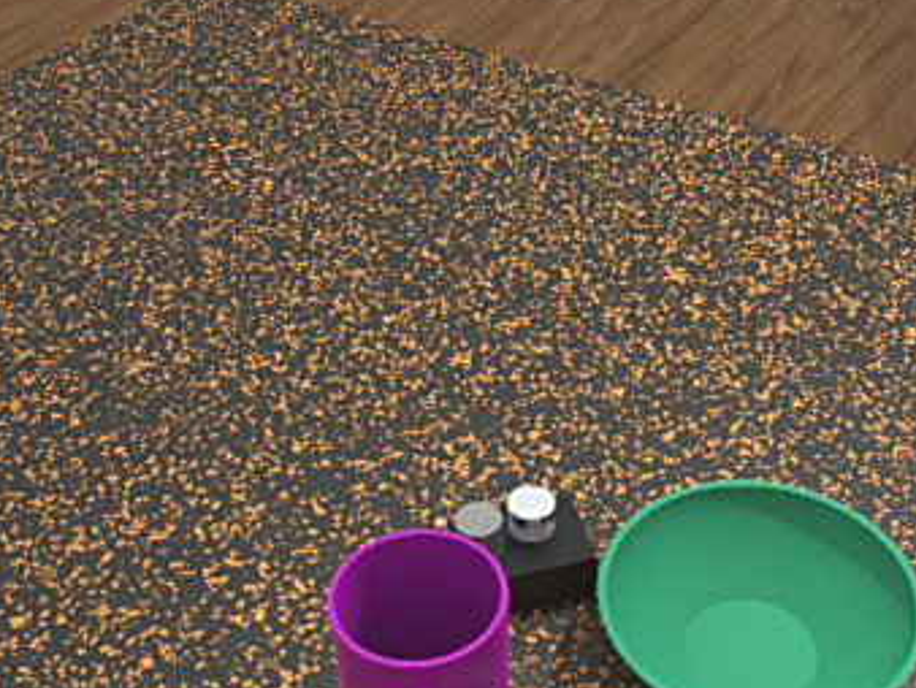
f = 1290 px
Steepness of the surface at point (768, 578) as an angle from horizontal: 35°
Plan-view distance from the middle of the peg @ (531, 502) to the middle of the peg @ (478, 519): 1.4 inches
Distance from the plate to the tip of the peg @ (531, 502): 0.8 inches
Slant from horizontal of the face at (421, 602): 90°
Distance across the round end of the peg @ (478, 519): 1.1 inches
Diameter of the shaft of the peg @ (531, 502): 1.1 inches
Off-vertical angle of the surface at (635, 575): 40°
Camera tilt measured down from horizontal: 38°
